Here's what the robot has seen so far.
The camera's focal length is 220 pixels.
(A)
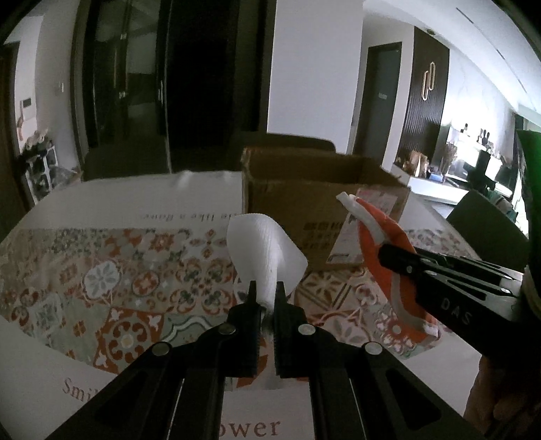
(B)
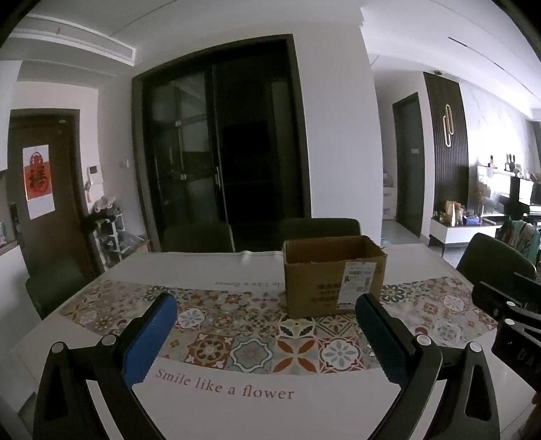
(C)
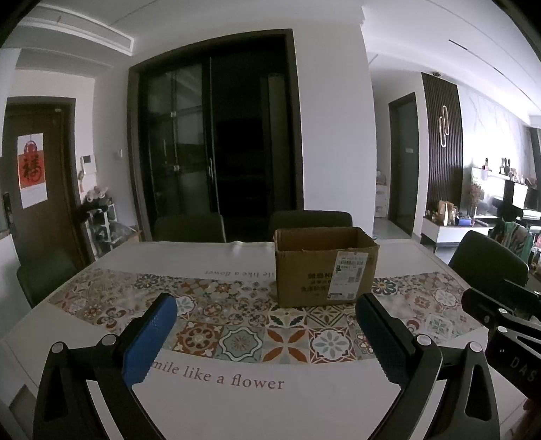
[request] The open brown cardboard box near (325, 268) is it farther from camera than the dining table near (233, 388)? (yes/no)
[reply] Yes
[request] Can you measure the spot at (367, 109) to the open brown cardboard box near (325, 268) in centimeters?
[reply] 152.6 centimeters
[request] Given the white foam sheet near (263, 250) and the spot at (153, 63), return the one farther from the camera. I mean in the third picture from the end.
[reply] The spot at (153, 63)
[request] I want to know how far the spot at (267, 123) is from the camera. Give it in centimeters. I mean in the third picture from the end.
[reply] 135.1 centimeters
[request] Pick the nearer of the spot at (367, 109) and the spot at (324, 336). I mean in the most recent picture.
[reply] The spot at (324, 336)
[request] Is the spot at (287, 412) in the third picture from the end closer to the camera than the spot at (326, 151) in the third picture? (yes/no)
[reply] Yes
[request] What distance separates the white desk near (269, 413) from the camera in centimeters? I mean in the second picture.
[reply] 24.7 centimeters
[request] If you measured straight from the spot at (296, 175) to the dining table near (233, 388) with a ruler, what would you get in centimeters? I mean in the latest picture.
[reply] 152.4 centimeters
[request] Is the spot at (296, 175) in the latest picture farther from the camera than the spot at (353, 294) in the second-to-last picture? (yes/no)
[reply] Yes
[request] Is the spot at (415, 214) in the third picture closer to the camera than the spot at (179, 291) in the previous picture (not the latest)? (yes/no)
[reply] No
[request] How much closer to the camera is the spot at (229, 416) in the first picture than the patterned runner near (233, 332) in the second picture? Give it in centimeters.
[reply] 30.8 centimeters
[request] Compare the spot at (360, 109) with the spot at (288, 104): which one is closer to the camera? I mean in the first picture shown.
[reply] The spot at (288, 104)
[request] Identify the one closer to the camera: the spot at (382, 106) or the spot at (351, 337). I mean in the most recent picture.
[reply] The spot at (351, 337)
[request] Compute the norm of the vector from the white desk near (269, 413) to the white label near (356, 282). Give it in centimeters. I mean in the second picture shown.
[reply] 33.2 centimeters
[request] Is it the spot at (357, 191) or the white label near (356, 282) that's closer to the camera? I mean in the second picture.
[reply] The white label near (356, 282)
